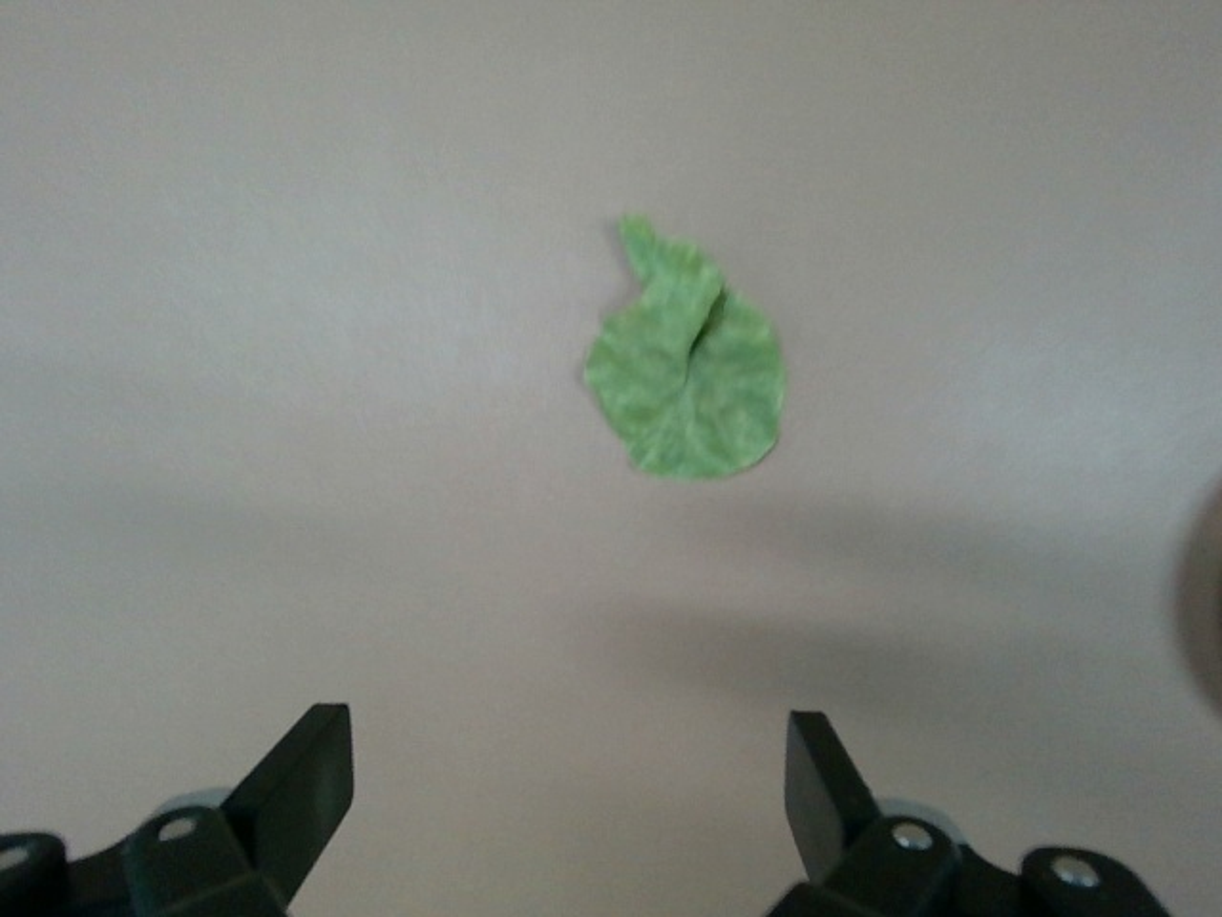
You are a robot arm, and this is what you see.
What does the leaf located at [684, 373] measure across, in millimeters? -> 104 millimeters
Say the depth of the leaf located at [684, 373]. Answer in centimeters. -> 41.1 centimeters
